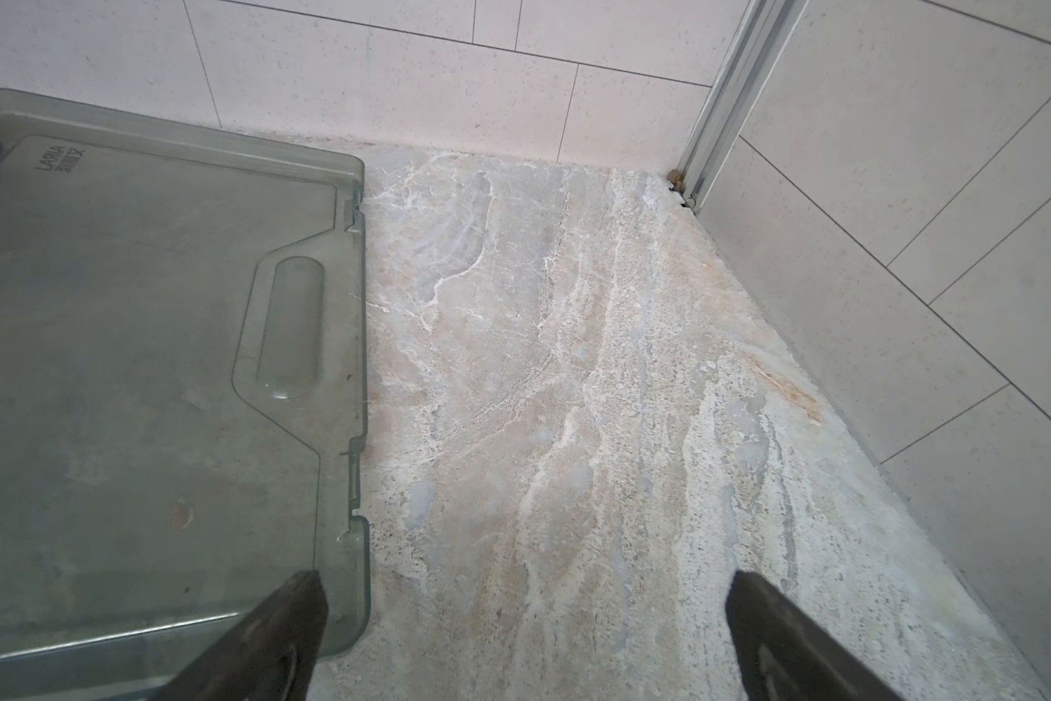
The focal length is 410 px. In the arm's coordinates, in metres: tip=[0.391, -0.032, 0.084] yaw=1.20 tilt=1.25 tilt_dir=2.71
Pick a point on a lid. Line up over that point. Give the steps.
Lid: at (159, 314)
Spot straight below the gripper: (483, 667)
Offset right in the image ≈ -0.172 m
Offset up in the image ≈ 0.134 m
Image right, in the arm's axes = (cos(yaw), sin(yaw)) = (cos(1.20), sin(1.20)) = (0.362, 0.932)
Image up, in the arm's axes = (-sin(yaw), cos(yaw)) = (-0.932, 0.362)
Move = offset right · image right + offset up · image up = -0.172 · (0.362, 0.932) + 0.134 · (-0.932, 0.362) = (-0.187, -0.112) m
Goal = tip + move = (0.391, -0.032) + (-0.187, -0.112) = (0.204, -0.144) m
Length of the move = √((-0.187)² + (-0.112)²) = 0.218 m
Lined up before moving (within 0.02 m)? 0.218 ≥ 0.02, so no
